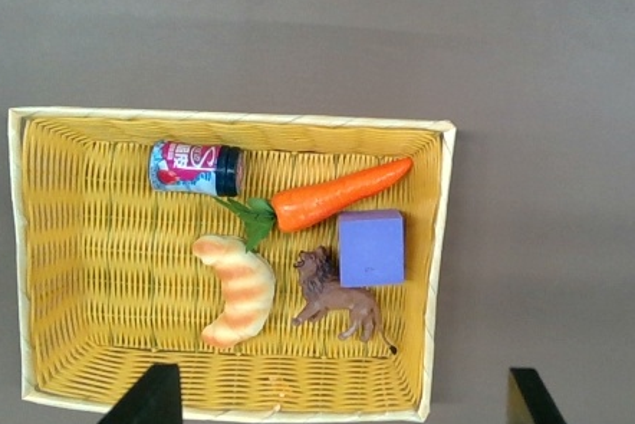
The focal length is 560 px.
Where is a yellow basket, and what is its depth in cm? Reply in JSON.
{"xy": [119, 298], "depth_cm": 56.4}
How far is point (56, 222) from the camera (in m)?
0.53
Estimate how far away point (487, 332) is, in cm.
58.5
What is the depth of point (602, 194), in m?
0.57
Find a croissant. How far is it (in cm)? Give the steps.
Pixel: (247, 276)
Opposite edges: (231, 237), (241, 339)
Size in the image = √((241 − 231)² + (339 − 237)²) = 102 px
True size ≈ 10.0 cm
Distance = focal length × true size ÷ size in the image = 560 × 10.0 ÷ 102 = 54.9 cm
